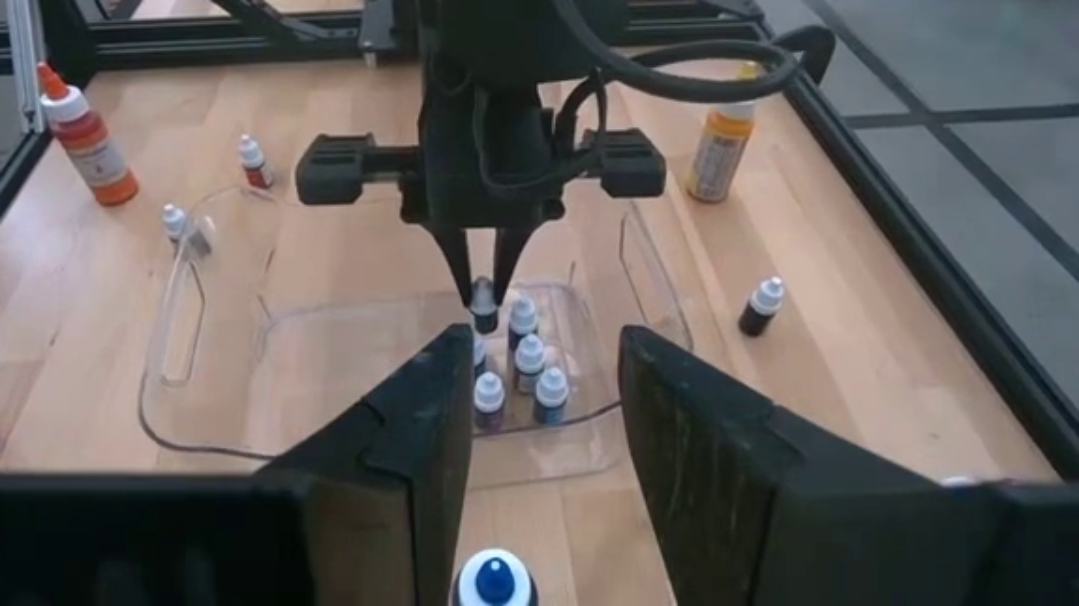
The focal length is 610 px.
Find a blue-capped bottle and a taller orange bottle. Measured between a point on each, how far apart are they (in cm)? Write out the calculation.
Blue-capped bottle: pixel (500, 576), depth ≈ 22.9 cm
Taller orange bottle: pixel (75, 121), depth ≈ 44.8 cm
Offset in the image plane ≈ 38.4 cm
Depth offset = 44.8 − 22.9 = 21.9 cm
Total distance = √(offset in the image plane² + depth offset²) = √(38.4² + 21.9²) = 44.2 cm
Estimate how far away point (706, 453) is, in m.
0.071
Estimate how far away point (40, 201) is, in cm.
50.9
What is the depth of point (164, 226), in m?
0.489
